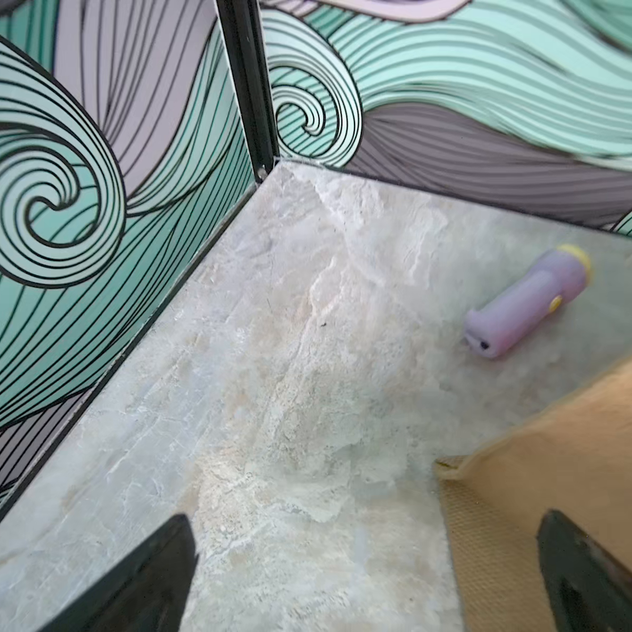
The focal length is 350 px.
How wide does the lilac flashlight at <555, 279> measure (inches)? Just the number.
1.4
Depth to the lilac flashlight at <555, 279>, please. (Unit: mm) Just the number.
298
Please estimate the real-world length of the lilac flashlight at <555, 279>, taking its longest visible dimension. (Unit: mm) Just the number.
127
